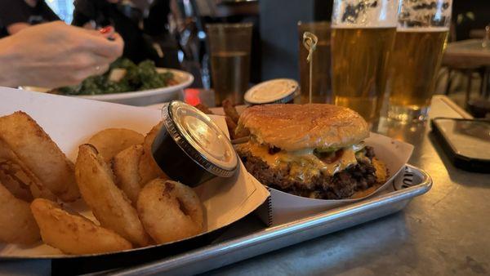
Next: the small white bowl or the sesame-free golden bun, which is closer to the camera? Answer in JSON.
Answer:
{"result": "sesame-free golden bun"}
The beef patty vs the spot at pixel 152,237, which is nearer the lens? Answer in JSON.
Answer:
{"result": "spot at pixel 152,237"}
Does the gap between the lens and the melted cheese slice exceed 0.9 metres? Answer in JSON.
Answer:
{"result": false}
Camera distance of the spot at pixel 24,123? Report lengths in m. Round it. Answer in JSON.
Answer:
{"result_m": 0.40}
What distance separates the spot at pixel 28,3 from the camera? Report lengths in m. Round it. Answer in JSON.
Answer:
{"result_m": 1.12}
